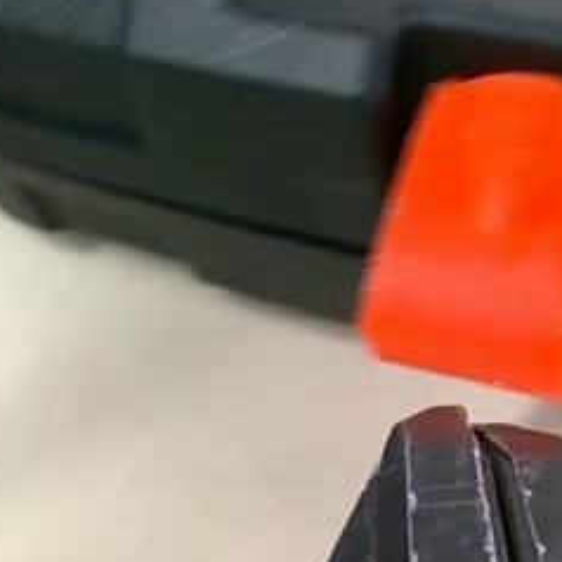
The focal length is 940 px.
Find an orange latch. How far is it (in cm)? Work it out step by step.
Location: (504, 223)
Endpoints: (461, 377), (544, 77)
Apparent span = sqrt((544 - 461)^2 + (377 - 77)^2) = 311 px
Real span: about 3.9 cm
Distance from the camera = focal length * real span / apparent span = 940 * 3.9 / 311 = 11.8 cm
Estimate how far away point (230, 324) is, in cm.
17.6
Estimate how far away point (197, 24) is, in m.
0.126
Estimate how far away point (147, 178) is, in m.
0.149
